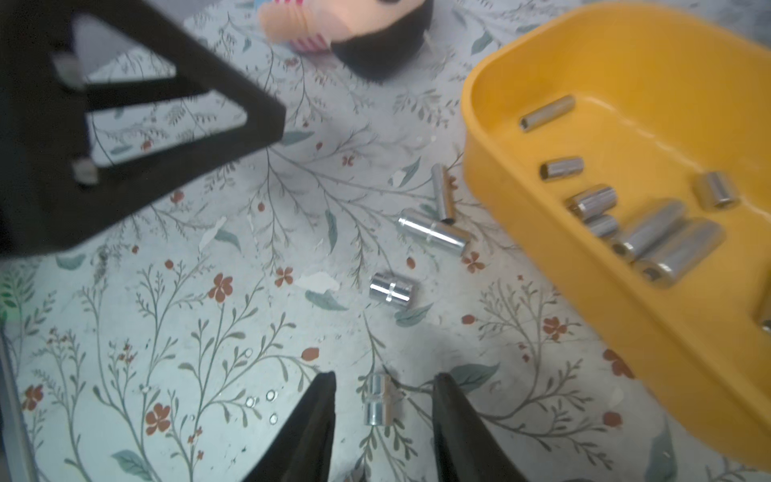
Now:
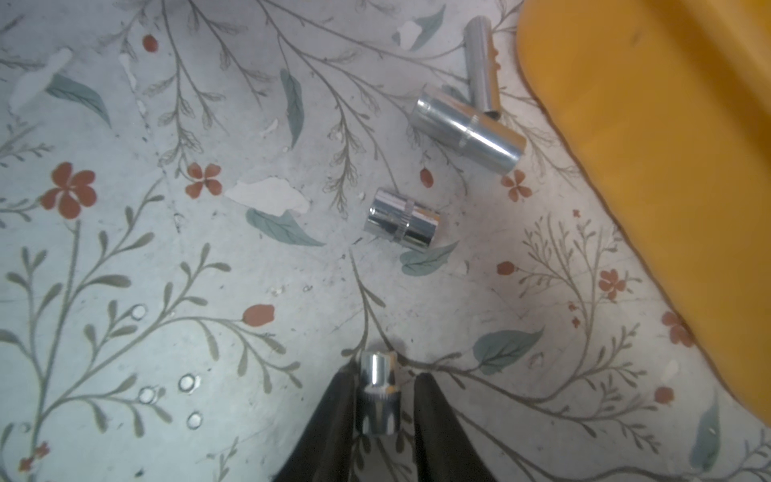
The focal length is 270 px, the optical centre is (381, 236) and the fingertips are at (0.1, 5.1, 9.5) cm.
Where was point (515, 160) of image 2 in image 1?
[463, 246]
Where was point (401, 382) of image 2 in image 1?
[395, 398]
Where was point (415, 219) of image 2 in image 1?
[396, 290]
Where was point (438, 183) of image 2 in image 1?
[418, 265]
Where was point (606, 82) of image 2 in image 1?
[503, 199]
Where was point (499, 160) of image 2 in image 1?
[454, 247]
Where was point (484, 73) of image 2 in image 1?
[442, 195]
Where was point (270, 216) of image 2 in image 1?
[317, 294]
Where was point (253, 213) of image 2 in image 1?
[309, 292]
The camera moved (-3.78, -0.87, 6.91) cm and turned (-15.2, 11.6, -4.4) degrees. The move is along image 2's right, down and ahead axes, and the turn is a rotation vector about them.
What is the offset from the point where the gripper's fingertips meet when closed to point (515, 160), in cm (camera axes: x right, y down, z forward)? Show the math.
Same point in image 1: (463, 246)
Lens distortion: small
Without the rotation = (463, 246) rotated by (15.2, -11.6, 4.4) degrees = (409, 178)
Parallax in x = 409 - 515 = -106 px
Pixels from centre = 409 - 381 = 28 px
Depth = (focal length * move right - pixels from centre * move ahead) / parallax = (270 * (-3.78) - 28 * 6.91) / (-106) = (-1020.6 - 193.48) / (-106) = -1214.08 / (-106) = 11.5 cm
Right of the camera: about 5.8 cm
Down from the camera: about -3.0 cm
Offset = (right, down, depth) - fingertips = (5.8, -3.0, 11.5) - (0.1, 5.1, 9.5) = (5.7, -8.1, 2.0) cm
Would the fingertips close on that exact spot? no
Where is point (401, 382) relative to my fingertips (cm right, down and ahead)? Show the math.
Same point in image 1: (395, 398)
Lens distortion: small
Without the rotation = (395, 398) rotated by (15.2, -11.6, 4.4) degrees = (332, 312)
Parallax in y = 312 - 382 = -70 px
Pixels from centre = 312 - 236 = 76 px
Depth = (focal length * move down - pixels from centre * move ahead) / parallax = (270 * (-0.87) - 76 * 6.91) / (-70) = (-234.9 - 525.16) / (-70) = -760.06 / (-70) = 10.9 cm
Right of the camera: about 0.8 cm
Down from the camera: about 5.5 cm
Offset = (right, down, depth) - fingertips = (0.8, 5.5, 10.9) - (0.1, 5.1, 9.5) = (0.7, 0.4, 1.4) cm
Would the fingertips close on that exact spot? maybe
